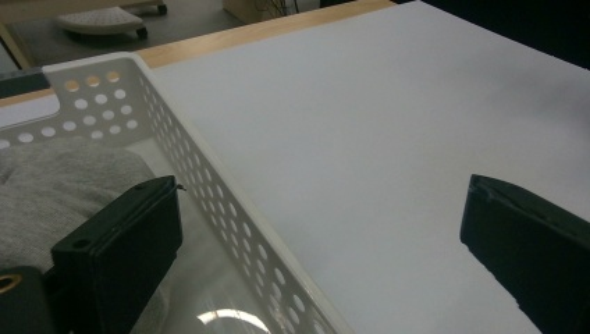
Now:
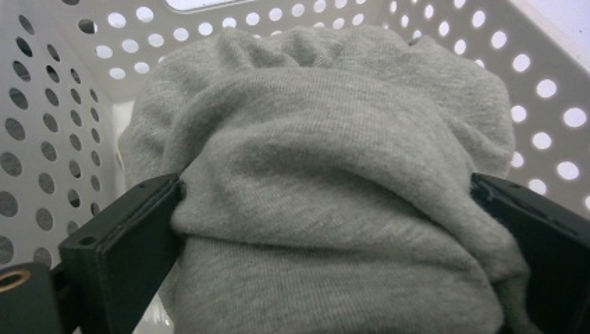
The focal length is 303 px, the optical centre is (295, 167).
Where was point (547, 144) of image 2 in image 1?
[212, 193]
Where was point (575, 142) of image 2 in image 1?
[215, 190]
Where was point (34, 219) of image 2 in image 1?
out of view
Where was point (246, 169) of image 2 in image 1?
out of view
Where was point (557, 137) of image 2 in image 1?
[211, 188]
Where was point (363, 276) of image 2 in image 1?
out of view
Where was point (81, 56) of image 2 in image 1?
out of view
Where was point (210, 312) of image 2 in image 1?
out of view
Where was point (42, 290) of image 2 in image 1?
on the gripper
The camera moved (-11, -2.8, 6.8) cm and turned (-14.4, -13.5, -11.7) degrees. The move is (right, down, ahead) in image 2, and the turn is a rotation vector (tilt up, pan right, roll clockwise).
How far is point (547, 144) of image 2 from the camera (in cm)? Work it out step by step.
In image 1: (212, 193)
Lens distortion: small
Without the rotation = (212, 193) rotated by (14.4, 13.5, 11.7) degrees = (289, 107)
Parallax in x = 289 - 547 = -258 px
Pixels from centre = 289 - 295 = -6 px
Depth = (focal length * move right - pixels from centre * move ahead) / parallax = (303 * (-11) - (-6) * 6.8) / (-258) = (-3333 - (-40.8)) / (-258) = -3292.2 / (-258) = 12.8 cm
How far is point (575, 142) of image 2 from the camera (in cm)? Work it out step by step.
In image 1: (215, 190)
Lens distortion: small
Without the rotation = (215, 190) rotated by (14.4, 13.5, 11.7) degrees = (292, 105)
Parallax in x = 292 - 575 = -283 px
Pixels from centre = 292 - 295 = -3 px
Depth = (focal length * move right - pixels from centre * move ahead) / parallax = (303 * (-11) - (-3) * 6.8) / (-283) = (-3333 - (-20.4)) / (-283) = -3312.6 / (-283) = 11.7 cm
